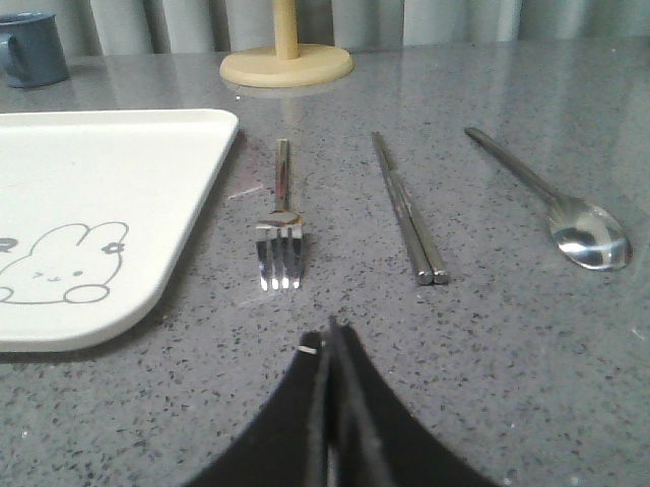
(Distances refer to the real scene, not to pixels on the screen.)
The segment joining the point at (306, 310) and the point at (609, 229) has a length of 16 cm.
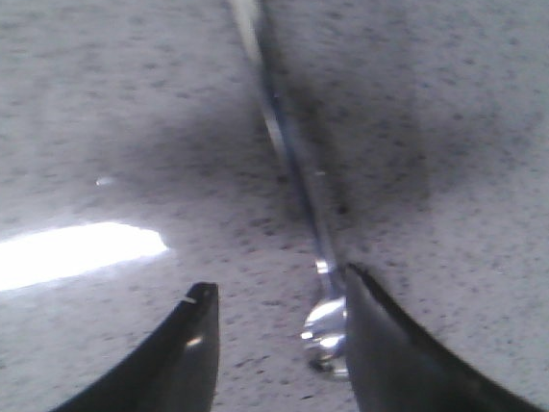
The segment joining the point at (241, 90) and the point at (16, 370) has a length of 13 cm.
